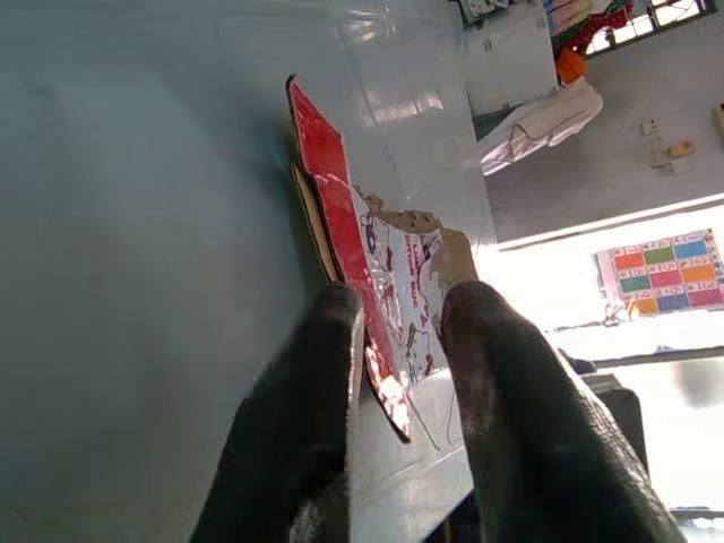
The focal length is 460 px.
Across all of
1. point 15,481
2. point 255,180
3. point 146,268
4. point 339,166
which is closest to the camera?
point 15,481

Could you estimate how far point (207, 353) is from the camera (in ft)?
0.343

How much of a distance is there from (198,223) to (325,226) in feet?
0.150

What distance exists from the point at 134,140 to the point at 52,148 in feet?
0.063

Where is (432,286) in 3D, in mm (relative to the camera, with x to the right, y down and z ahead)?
(37, 11, 250)

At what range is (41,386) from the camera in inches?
2.81

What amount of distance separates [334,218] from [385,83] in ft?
0.555

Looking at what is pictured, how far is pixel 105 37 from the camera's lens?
0.097 meters

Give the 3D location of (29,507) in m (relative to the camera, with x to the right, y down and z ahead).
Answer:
(-0.050, 0.036, 0.067)

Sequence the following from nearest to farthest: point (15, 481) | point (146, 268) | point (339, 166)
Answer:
point (15, 481), point (146, 268), point (339, 166)

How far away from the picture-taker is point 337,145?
18.1 cm

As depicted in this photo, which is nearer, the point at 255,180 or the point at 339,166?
the point at 255,180

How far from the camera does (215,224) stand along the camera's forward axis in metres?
0.116

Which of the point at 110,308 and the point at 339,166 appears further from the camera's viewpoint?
the point at 339,166

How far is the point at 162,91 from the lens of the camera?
0.109 metres

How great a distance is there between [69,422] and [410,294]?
0.567 ft

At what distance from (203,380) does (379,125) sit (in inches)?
7.75

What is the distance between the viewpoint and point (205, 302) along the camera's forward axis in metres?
0.107

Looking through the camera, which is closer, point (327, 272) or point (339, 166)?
point (327, 272)

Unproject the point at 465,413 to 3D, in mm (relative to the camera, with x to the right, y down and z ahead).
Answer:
(19, 27, 84)

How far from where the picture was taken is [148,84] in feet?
0.346

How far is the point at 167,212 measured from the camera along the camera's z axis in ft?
0.338
